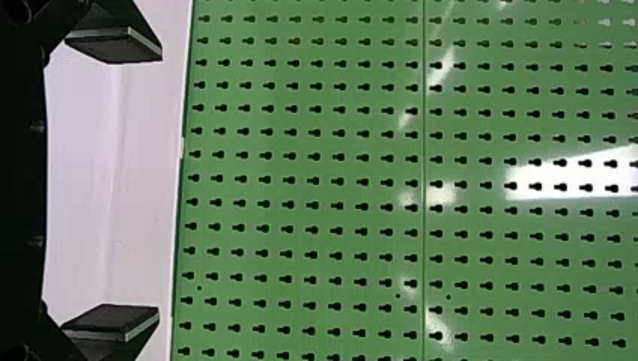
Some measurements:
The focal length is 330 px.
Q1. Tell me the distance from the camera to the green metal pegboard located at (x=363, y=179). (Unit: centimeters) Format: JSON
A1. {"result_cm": 66.8}

